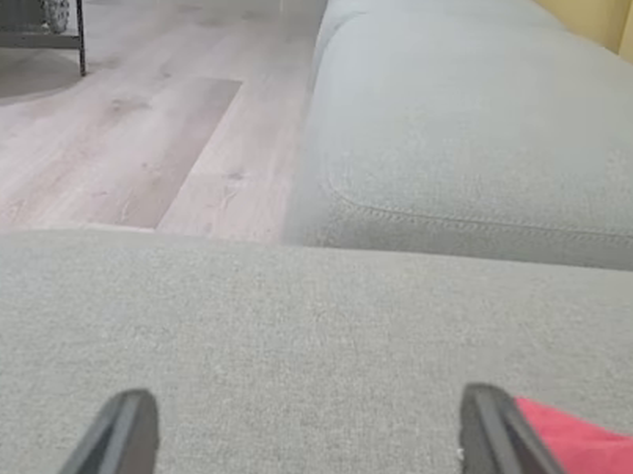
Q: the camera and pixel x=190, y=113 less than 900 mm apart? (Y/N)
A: N
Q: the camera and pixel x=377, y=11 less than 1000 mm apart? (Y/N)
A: N
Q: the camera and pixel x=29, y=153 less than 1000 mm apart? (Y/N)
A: N
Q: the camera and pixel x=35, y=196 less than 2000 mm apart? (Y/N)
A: Y
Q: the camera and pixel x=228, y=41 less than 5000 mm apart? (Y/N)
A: Y
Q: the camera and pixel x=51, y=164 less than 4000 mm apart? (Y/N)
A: Y
